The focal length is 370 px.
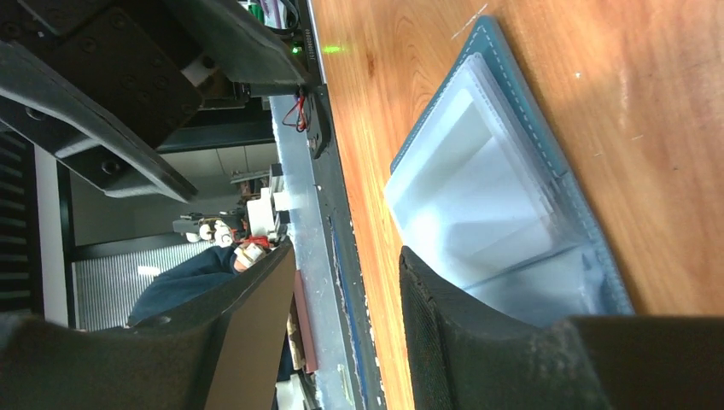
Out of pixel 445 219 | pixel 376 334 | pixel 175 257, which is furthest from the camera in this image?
pixel 175 257

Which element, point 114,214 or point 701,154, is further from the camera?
point 114,214

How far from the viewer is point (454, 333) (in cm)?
6.1

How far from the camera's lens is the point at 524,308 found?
0.11 meters

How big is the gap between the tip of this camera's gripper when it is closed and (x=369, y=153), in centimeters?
11.9

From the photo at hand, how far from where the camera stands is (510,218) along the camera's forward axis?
108mm

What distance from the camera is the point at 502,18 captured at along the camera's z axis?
114 mm

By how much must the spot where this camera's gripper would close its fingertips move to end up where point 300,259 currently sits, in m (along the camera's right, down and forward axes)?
(-0.108, 0.091, 0.576)

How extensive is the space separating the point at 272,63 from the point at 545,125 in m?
0.09

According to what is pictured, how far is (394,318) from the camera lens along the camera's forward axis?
255mm

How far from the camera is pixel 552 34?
9.7cm

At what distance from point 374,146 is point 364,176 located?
0.111 ft

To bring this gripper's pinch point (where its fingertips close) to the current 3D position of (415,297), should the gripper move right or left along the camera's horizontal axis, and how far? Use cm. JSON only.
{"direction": "right", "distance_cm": 2.1}

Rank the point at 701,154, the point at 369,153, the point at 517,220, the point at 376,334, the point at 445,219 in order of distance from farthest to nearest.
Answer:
the point at 376,334, the point at 369,153, the point at 445,219, the point at 517,220, the point at 701,154

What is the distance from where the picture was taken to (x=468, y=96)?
11.4cm

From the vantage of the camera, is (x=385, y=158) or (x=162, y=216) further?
(x=162, y=216)

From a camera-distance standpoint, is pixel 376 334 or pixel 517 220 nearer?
pixel 517 220

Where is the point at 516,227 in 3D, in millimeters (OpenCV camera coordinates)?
(46, 7, 106)

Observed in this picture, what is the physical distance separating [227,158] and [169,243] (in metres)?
1.26

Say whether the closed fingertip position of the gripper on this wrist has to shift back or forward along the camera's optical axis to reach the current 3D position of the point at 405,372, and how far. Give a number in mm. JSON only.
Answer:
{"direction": "forward", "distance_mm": 96}

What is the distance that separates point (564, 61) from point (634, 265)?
0.175 feet

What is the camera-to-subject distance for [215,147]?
4286 mm

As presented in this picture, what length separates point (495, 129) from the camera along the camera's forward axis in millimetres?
105

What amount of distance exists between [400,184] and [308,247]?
436 millimetres

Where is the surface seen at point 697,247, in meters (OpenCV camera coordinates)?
(0.067, 0.009, 0.072)

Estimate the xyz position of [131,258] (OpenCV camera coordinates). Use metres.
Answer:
(-2.170, 0.531, 3.492)

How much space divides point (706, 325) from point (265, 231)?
110.2cm
